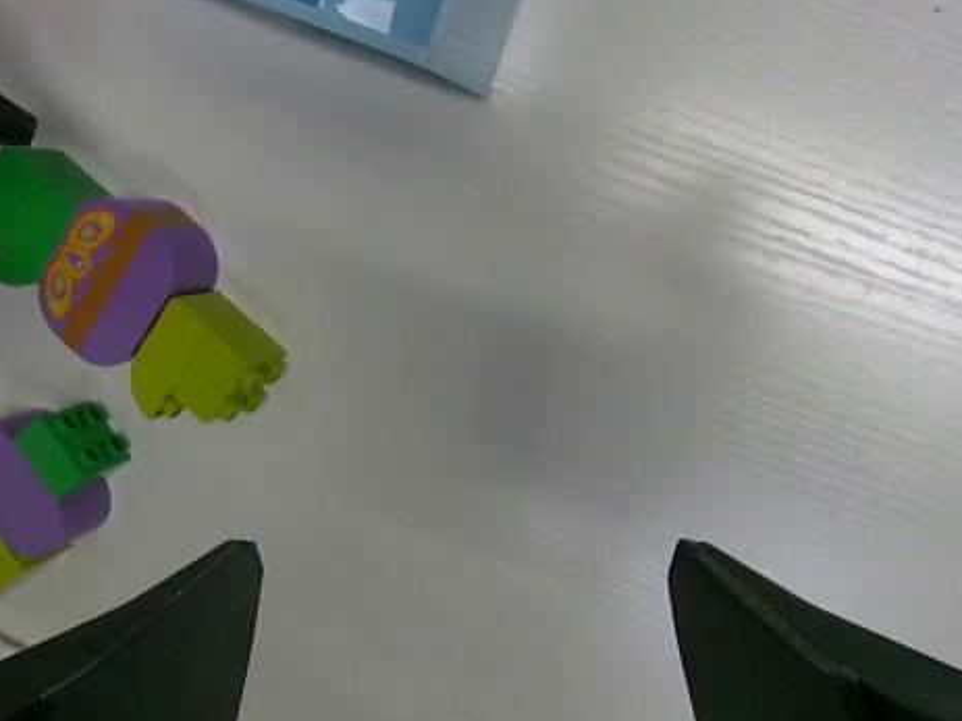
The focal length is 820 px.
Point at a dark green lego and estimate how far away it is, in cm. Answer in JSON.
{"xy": [73, 447], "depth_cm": 33.9}
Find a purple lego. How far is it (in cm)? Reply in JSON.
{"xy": [36, 522], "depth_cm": 34.5}
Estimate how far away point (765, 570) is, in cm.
30.3
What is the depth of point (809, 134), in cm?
26.3
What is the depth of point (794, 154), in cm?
26.6
